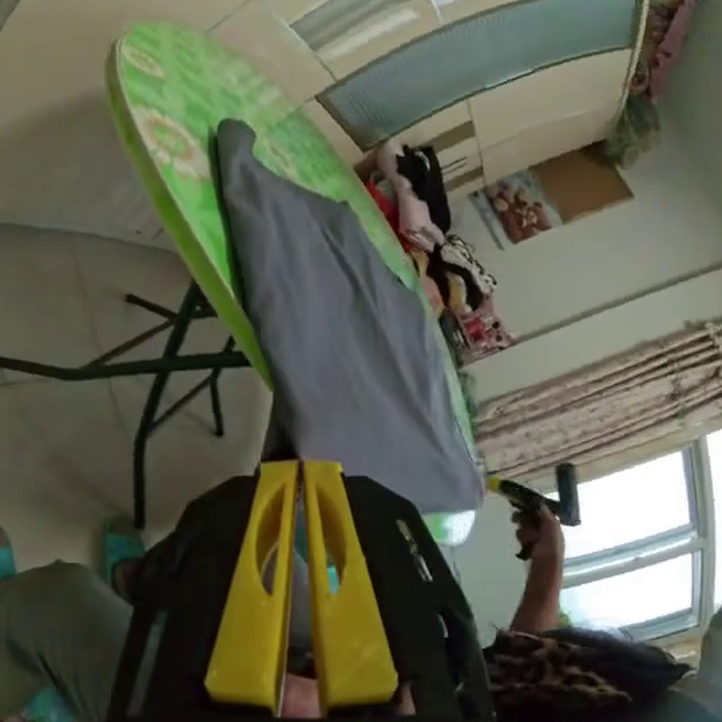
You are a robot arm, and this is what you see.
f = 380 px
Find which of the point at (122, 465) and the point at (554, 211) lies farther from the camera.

the point at (554, 211)

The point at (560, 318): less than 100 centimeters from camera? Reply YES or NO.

NO

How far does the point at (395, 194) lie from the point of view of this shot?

approximately 172 centimeters

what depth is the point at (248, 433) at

approximately 165 centimeters

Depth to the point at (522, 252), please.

approximately 271 centimeters

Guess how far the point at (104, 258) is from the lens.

approximately 129 centimeters

